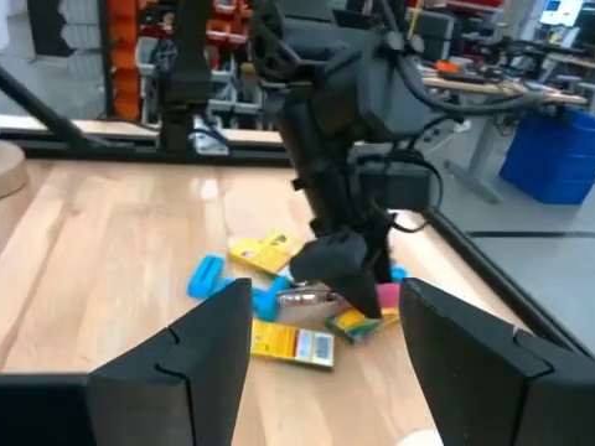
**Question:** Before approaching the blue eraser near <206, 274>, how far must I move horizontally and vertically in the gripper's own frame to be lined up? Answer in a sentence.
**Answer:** The in-plane displacement from the gripper axis to the blue eraser near <206, 274> amounts to 9.3 cm left and 13.4 cm down.

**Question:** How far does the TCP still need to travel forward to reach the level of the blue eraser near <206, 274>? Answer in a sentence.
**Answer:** The gripper's remaining advance to be level with the blue eraser near <206, 274> is 26.8 cm.

